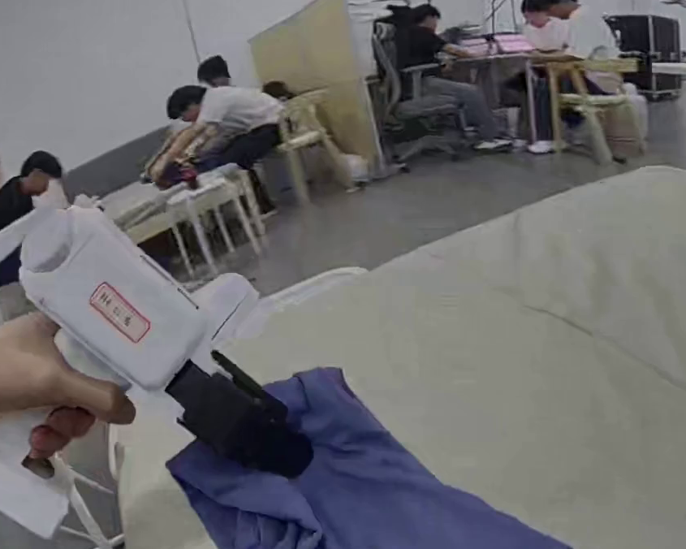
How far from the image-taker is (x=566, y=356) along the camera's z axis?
383 mm

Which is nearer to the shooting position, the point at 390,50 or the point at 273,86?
the point at 390,50

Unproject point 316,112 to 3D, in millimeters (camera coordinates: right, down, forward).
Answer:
(-229, -1188, 3322)

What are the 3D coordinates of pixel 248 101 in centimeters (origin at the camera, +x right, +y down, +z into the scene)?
(-63.8, -113.4, 292.5)

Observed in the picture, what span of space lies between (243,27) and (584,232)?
176.50 inches

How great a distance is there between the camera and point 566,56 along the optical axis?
8.520 ft

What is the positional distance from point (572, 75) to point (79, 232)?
3170 millimetres

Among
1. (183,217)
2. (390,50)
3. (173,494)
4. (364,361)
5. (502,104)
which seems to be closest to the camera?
(173,494)

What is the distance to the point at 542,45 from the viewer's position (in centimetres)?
300.9

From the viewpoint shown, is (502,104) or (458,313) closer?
(458,313)

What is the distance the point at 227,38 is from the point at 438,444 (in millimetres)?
4687

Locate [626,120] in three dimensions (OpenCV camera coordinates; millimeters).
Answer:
(1946, -1242, 2857)

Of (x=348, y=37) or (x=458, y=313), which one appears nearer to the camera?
(x=458, y=313)

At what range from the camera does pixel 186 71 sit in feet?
13.433

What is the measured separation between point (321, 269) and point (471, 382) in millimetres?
1725

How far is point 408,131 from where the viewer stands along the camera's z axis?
3.562m

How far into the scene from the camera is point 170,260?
2974 mm

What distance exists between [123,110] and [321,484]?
180.32 inches

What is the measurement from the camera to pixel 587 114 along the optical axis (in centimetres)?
263.6

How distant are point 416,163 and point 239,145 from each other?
1.329 m

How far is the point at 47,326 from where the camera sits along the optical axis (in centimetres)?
22.5

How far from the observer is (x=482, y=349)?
1.410 ft

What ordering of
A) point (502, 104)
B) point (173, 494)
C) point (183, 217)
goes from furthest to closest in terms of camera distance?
point (502, 104)
point (183, 217)
point (173, 494)
